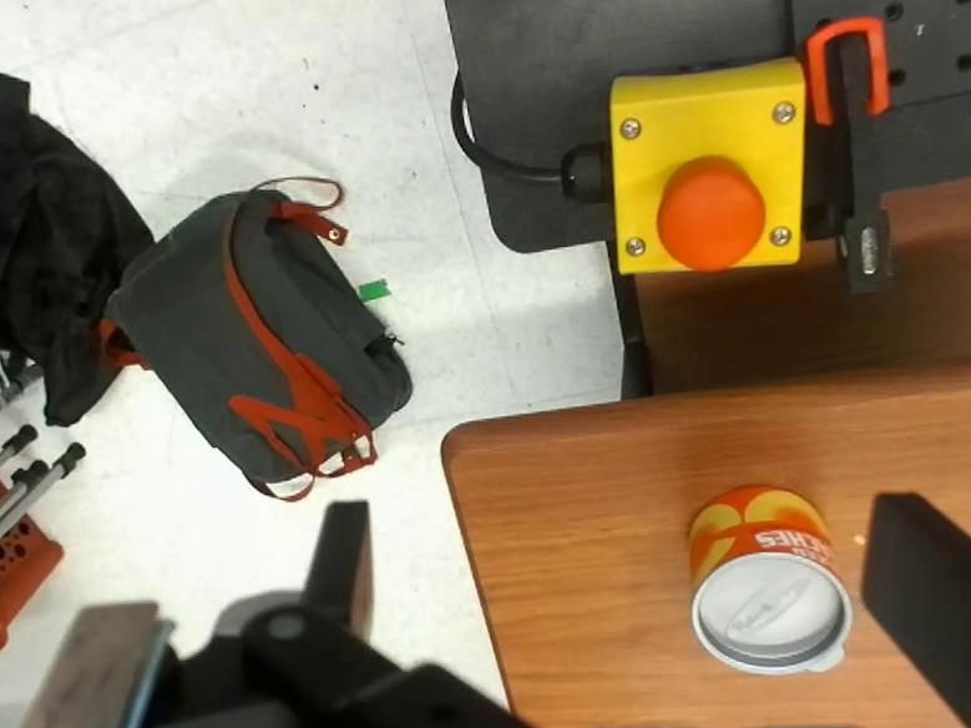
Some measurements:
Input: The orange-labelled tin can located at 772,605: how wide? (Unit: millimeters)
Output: 61 millimeters
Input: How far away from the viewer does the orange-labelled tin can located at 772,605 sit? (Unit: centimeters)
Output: 40.8 centimeters
